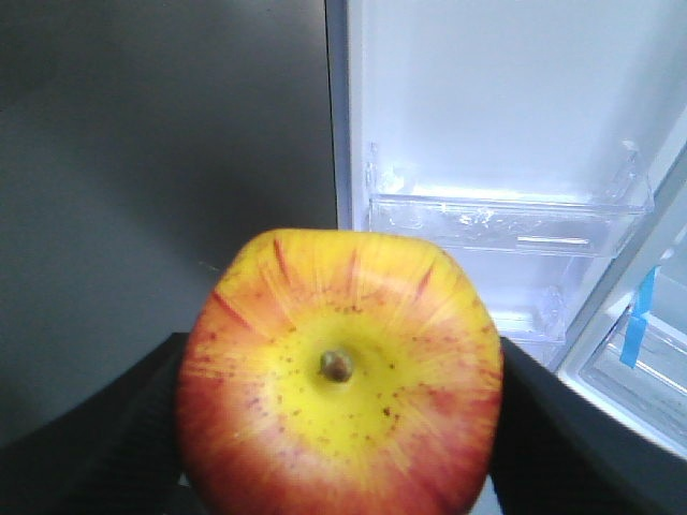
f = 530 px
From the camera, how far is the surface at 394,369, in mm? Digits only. 95
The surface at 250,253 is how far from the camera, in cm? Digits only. 10.8
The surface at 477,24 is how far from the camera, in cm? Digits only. 47.5
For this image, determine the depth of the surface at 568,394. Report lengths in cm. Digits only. 8.8
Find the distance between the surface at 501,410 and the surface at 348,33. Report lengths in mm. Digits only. 419
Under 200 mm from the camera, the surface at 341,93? no
